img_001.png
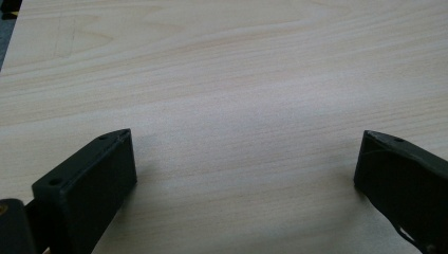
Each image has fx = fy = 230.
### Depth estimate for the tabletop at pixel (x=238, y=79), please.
123 millimetres

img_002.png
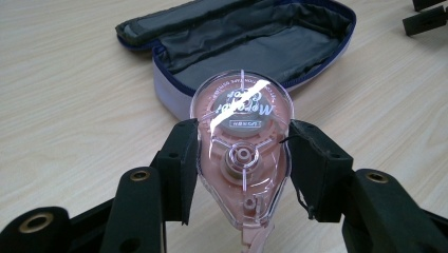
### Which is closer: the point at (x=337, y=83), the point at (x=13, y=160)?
the point at (x=13, y=160)

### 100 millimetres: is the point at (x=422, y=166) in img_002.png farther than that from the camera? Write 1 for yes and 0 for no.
1

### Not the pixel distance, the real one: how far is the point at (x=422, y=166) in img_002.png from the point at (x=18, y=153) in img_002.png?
338 millimetres

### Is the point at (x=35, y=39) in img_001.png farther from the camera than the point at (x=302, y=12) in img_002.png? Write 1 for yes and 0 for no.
0

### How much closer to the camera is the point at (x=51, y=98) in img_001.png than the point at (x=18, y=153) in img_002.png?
71 millimetres

